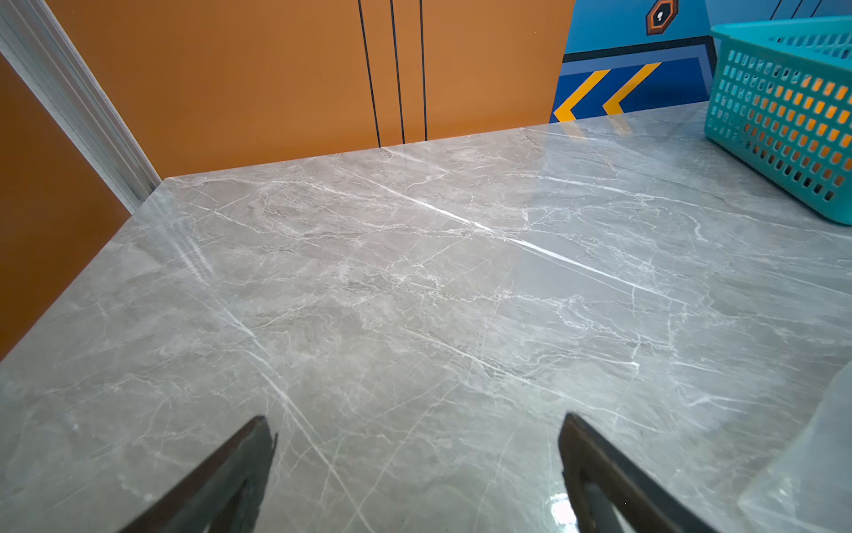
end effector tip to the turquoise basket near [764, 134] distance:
0.431m.
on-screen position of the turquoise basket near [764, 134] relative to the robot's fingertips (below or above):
Above.
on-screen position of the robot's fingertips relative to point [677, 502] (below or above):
Above.
